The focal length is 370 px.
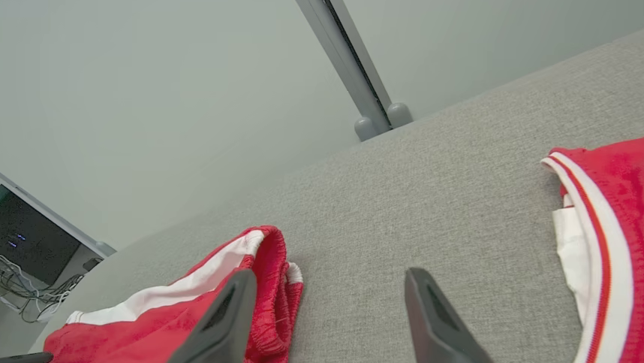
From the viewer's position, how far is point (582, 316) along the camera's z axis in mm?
159

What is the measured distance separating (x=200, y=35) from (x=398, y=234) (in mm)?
572

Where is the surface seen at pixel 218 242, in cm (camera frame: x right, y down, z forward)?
(-12.1, 7.1, 42.7)

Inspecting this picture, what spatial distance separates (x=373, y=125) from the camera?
2.405 feet

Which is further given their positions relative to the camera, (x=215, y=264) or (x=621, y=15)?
(x=621, y=15)

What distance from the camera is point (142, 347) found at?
0.956 feet

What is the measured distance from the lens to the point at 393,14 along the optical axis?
60.3cm

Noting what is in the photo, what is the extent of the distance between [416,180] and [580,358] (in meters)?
0.177

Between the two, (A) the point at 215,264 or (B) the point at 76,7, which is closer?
(A) the point at 215,264

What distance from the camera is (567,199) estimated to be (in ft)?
0.657

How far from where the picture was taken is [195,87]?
0.741 metres

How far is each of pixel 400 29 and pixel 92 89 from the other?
62.0 cm

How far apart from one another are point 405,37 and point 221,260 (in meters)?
0.496

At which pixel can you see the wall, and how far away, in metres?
(106, 60), 0.725 metres

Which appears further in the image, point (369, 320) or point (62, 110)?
point (62, 110)

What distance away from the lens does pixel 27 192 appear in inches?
39.05

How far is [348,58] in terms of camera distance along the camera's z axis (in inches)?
26.22

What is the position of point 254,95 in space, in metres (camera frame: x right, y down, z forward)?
(-0.131, -0.167, 0.735)
